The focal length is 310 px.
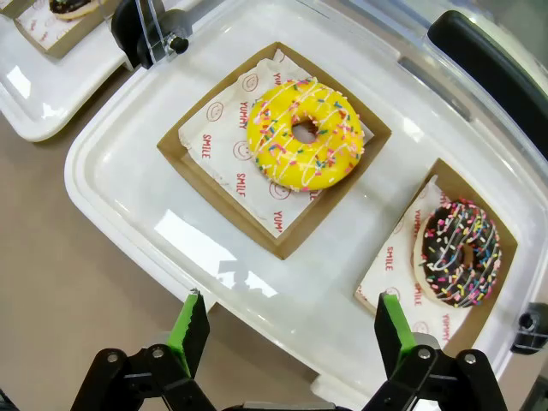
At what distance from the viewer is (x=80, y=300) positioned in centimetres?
22.6

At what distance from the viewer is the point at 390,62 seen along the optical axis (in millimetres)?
291

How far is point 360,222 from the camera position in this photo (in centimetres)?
26.0

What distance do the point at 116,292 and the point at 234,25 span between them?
28.2cm

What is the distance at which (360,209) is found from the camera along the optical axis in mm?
261

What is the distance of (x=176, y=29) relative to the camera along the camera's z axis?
0.219 meters

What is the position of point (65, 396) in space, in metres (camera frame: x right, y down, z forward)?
(-0.201, 0.173, 0.206)

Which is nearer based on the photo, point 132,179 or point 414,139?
point 132,179

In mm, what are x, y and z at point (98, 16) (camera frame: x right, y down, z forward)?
(-203, -220, 257)

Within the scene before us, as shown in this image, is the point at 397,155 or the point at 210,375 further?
the point at 397,155

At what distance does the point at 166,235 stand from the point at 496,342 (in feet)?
1.111

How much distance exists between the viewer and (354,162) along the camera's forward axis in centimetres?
23.5

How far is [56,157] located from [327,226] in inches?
10.32

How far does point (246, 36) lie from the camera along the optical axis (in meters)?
0.280

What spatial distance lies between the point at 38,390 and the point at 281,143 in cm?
33.1

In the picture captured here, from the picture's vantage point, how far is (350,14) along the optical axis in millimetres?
289

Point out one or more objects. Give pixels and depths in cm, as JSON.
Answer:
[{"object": "sprinkled chocolate donut", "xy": [441, 248], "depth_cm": 22.5}, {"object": "yellow donut", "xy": [334, 157], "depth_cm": 22.9}]
